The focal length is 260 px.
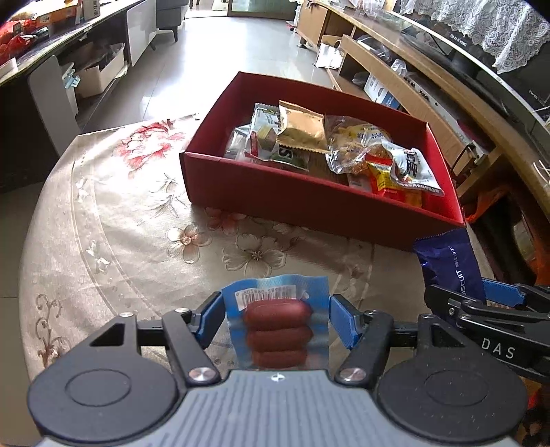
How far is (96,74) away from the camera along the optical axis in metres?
0.492

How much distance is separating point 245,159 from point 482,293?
23.3cm

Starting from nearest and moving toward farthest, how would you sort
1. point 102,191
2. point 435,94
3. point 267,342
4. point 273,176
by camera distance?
point 267,342 < point 273,176 < point 102,191 < point 435,94

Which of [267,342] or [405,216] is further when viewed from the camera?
[405,216]

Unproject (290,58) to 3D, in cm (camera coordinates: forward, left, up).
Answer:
(114.7, -7.4, 98.2)

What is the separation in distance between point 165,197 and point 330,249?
0.173 m

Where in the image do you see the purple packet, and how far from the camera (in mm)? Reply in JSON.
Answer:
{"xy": [450, 264], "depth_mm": 168}

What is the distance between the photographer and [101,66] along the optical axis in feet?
1.714

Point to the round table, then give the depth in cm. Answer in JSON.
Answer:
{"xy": [102, 224], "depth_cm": 21.5}

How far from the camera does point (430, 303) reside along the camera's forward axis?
0.157 metres

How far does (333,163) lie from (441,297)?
174 mm

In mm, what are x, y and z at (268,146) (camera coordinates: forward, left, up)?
(204, 7, 77)

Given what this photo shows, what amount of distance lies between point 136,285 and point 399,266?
0.840 feet

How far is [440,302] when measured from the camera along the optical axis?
147 mm

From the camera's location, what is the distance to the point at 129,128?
0.928 ft

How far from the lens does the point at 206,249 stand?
22.3 centimetres

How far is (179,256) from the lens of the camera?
8.50 inches

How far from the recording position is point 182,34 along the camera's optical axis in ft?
4.073

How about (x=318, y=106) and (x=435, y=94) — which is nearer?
(x=318, y=106)
